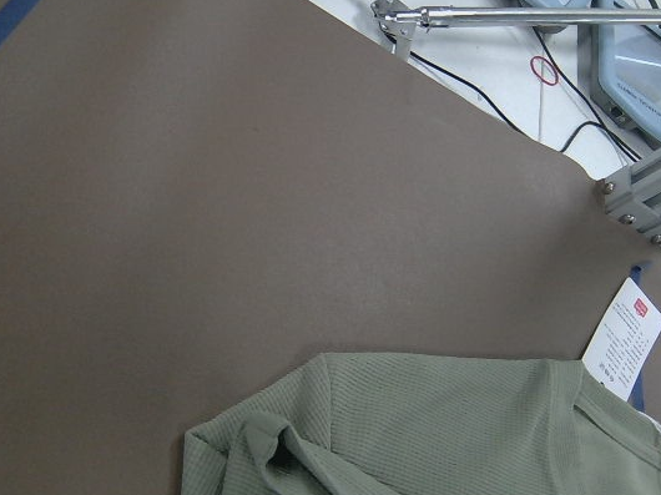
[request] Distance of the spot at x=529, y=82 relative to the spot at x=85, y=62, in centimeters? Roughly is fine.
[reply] Approximately 52 cm.
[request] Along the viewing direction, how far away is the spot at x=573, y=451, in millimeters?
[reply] Looks like 308 mm.
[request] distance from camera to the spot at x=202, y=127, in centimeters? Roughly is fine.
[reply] Somewhere near 29 cm.
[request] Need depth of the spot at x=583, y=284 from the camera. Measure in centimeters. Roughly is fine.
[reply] 37 cm, roughly.
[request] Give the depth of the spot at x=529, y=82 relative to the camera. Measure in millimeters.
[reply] Roughly 660 mm.
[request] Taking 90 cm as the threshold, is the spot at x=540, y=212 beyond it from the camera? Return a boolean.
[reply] False
